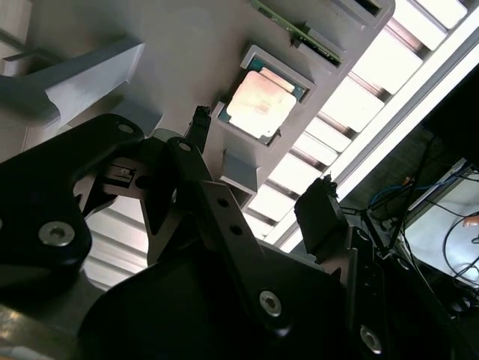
Q: Is the cpu small enough across to fit a 2 cm opening? Reply YES or NO.
A: NO
